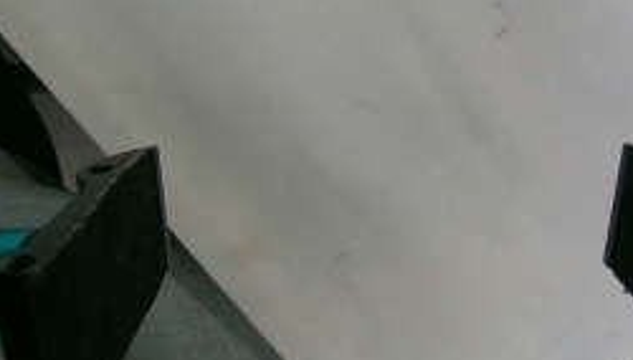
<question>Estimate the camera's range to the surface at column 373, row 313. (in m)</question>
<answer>0.155</answer>
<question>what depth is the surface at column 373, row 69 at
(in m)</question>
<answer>0.137</answer>
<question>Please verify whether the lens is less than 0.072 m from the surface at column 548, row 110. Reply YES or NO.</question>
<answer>NO</answer>
